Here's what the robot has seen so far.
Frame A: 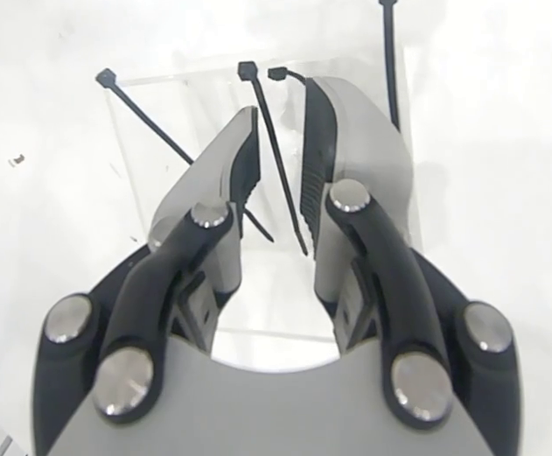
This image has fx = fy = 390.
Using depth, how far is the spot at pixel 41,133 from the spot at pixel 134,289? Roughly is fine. 16 cm
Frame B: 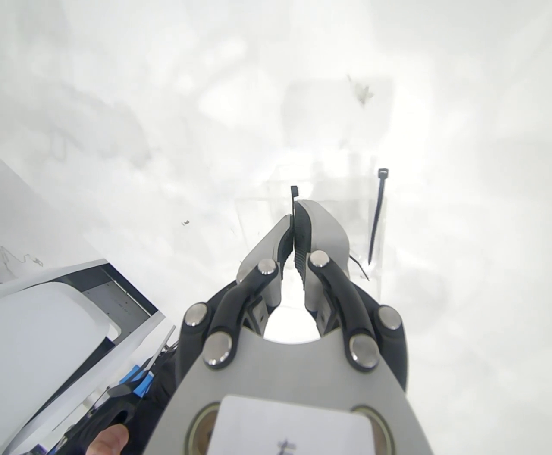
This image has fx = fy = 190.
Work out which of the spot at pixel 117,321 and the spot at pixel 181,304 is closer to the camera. the spot at pixel 181,304
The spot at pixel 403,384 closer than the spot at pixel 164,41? yes
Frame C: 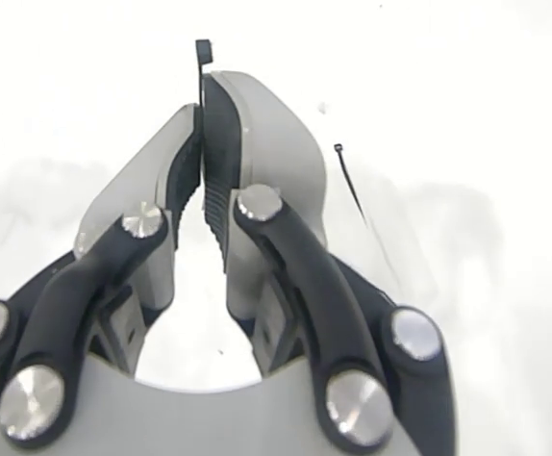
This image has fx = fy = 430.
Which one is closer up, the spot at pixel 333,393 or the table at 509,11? the spot at pixel 333,393
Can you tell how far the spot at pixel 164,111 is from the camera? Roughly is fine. 35 cm
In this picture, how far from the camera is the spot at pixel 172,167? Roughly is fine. 10 cm
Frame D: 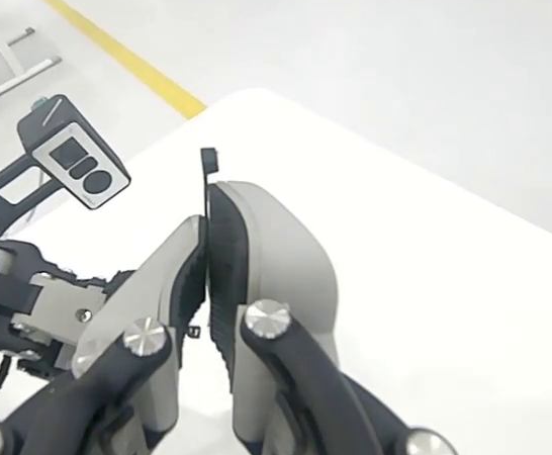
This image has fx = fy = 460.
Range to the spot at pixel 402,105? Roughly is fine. 162 cm
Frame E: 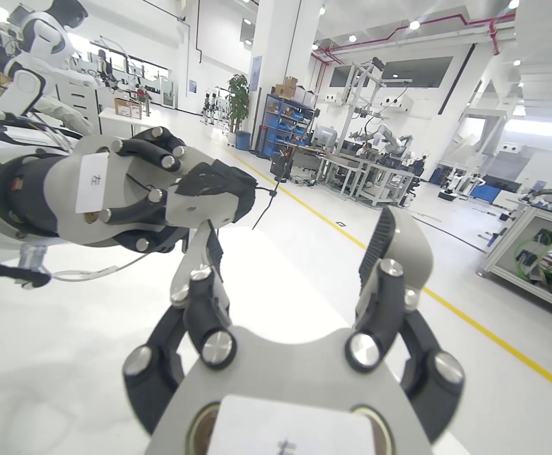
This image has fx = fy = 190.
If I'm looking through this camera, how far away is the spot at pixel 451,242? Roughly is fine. 308 cm
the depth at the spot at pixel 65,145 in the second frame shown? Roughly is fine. 23 cm
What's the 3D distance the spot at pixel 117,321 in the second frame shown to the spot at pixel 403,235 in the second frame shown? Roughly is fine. 77 cm
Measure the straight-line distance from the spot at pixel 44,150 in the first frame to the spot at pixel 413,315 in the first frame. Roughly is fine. 19 cm
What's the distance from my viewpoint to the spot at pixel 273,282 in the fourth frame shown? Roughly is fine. 10 cm
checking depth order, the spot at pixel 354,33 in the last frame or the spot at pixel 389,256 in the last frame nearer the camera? the spot at pixel 389,256 in the last frame
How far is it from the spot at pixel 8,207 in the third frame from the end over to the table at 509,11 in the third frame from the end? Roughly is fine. 46 cm
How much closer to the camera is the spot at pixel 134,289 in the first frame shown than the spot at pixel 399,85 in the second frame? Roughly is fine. 3 cm
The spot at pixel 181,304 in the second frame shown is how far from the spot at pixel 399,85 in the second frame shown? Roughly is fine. 36 cm
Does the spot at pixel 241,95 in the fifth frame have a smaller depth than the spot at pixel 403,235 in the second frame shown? no
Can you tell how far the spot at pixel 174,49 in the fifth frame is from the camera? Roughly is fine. 561 cm
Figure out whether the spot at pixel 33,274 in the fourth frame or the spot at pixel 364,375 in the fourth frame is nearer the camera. the spot at pixel 33,274 in the fourth frame
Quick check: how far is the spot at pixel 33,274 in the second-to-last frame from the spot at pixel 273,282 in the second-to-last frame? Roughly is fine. 12 cm
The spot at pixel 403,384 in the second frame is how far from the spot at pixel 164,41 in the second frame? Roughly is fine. 24 cm
